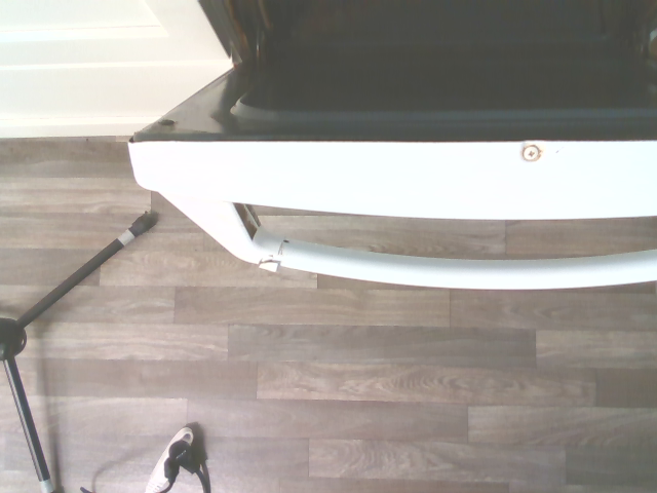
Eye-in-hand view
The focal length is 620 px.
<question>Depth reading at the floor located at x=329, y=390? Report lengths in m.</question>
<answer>1.075 meters</answer>
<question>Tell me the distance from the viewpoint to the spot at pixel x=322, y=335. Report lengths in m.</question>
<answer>1.083 meters</answer>
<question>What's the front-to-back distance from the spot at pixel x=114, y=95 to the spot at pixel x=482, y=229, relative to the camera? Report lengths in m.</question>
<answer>0.234 meters</answer>
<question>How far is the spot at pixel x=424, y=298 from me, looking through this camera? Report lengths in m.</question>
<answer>1.081 meters</answer>
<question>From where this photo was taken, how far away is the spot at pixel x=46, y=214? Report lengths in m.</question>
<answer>1.124 meters</answer>
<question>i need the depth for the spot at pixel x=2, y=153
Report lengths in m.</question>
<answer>1.130 meters</answer>
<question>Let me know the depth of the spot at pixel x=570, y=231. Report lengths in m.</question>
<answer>1.082 meters</answer>
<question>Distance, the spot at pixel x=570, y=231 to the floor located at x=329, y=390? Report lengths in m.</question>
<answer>0.499 meters</answer>
